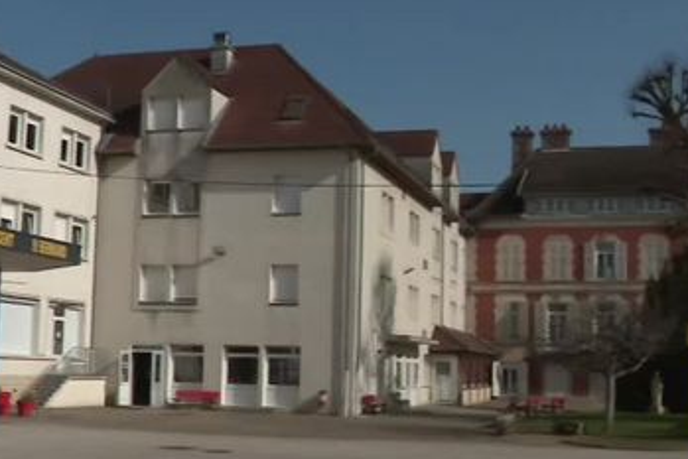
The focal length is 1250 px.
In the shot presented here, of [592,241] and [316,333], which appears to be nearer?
[316,333]

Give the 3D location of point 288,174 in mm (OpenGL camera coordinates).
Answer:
(-1871, 1870, -42197)

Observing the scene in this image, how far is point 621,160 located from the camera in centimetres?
6981

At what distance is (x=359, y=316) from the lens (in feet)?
135

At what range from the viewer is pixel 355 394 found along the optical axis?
40944mm

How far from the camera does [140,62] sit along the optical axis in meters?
48.7

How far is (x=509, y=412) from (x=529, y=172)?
29.8m

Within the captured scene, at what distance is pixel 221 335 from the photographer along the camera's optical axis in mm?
42033

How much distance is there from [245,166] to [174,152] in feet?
8.51

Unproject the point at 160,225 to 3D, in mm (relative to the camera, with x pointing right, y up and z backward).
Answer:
(-6322, 136, -42878)

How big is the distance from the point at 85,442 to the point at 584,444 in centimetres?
1202

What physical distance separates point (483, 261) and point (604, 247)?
6.48 metres

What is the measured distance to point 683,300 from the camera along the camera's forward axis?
51589 mm

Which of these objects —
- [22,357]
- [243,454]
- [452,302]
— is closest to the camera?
[243,454]

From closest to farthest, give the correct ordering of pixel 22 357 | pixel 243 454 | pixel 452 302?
pixel 243 454 < pixel 22 357 < pixel 452 302

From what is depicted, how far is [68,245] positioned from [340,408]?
1296 cm

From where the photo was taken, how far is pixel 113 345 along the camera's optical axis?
42632 millimetres

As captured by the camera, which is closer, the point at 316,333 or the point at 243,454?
the point at 243,454

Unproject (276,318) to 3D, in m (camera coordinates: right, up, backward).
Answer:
(-2.24, -2.96, -41.59)

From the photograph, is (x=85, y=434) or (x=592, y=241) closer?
(x=85, y=434)

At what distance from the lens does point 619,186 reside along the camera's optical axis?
66857 mm

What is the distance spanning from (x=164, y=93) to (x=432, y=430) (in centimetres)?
1602

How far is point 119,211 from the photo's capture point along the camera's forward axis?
4329 centimetres
